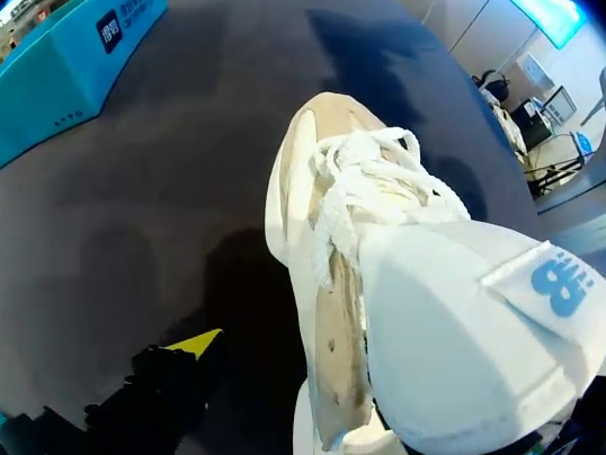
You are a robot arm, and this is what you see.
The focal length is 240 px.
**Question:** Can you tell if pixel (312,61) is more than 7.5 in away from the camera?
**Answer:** yes

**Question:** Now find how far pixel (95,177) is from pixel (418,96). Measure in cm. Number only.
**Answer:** 39.0

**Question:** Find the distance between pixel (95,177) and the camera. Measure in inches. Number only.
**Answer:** 6.2

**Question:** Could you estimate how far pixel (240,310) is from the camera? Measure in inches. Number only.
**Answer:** 6.0

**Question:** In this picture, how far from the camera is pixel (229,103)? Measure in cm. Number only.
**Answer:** 20.3

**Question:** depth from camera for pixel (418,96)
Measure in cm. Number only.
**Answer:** 26.2

